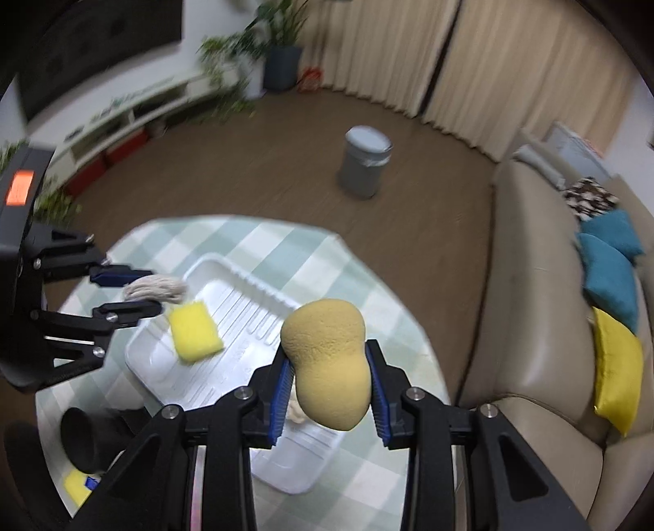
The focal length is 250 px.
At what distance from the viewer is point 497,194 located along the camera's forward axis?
126.7 cm

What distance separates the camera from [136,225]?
0.94 m

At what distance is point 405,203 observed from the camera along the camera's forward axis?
3.951ft

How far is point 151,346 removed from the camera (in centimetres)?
26.6

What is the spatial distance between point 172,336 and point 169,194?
1.14 meters

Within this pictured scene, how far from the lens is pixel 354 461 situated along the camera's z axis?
239 millimetres

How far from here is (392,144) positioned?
1.57 m

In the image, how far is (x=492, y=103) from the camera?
57.55 inches

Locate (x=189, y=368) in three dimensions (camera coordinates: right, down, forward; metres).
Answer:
(-0.173, 0.106, 0.267)

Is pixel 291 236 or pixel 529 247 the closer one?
pixel 291 236

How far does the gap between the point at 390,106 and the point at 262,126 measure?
1441mm

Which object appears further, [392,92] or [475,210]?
[392,92]

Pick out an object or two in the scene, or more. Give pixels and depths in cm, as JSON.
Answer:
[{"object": "tan peanut-shaped sponge", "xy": [327, 359], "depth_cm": 9.4}, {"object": "grey roll", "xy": [157, 287], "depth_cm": 17.0}, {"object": "yellow sponge", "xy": [194, 331], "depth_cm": 26.8}]

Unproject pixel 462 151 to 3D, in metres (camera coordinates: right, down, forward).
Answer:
(1.200, -1.181, 1.782)

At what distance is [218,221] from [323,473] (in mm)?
410

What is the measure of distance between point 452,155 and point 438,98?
28.00 inches

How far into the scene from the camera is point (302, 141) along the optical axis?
1.41 metres
